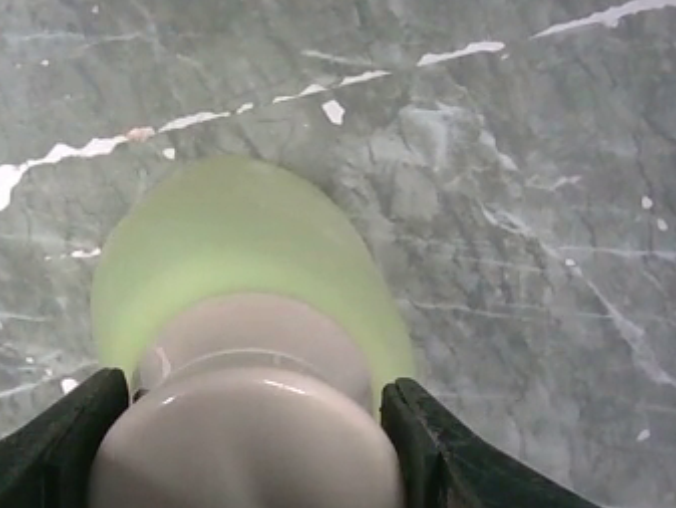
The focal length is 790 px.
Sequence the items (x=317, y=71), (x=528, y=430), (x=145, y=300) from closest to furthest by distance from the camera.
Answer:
(x=145, y=300) < (x=317, y=71) < (x=528, y=430)

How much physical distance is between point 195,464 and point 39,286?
0.653 feet

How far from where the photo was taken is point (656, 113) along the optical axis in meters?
0.295

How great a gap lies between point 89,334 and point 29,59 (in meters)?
0.100

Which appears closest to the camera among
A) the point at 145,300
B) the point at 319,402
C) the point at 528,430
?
the point at 319,402

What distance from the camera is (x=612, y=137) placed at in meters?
0.296

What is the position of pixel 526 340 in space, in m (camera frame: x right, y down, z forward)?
(0.072, 0.033, 0.307)

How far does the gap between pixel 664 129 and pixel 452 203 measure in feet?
0.269

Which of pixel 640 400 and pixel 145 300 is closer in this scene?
pixel 145 300

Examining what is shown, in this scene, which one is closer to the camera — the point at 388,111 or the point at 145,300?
the point at 145,300

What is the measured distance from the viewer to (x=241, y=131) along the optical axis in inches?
11.08

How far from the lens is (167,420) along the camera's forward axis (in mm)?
106

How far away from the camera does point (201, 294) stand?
0.141m

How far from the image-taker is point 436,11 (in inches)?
11.05

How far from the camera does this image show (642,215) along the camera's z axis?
30.2 cm

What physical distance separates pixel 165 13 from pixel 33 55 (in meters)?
0.048

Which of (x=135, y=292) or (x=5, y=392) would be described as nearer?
(x=135, y=292)

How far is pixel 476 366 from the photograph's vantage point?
30.7 cm

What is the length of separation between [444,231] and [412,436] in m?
0.182

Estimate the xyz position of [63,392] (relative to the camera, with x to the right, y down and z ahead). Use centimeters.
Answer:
(-10.5, 5.3, 29.2)

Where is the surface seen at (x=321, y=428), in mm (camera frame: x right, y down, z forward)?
(-2, 24, 109)

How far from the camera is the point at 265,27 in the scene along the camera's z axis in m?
0.276

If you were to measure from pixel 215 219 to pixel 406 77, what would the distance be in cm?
13.5
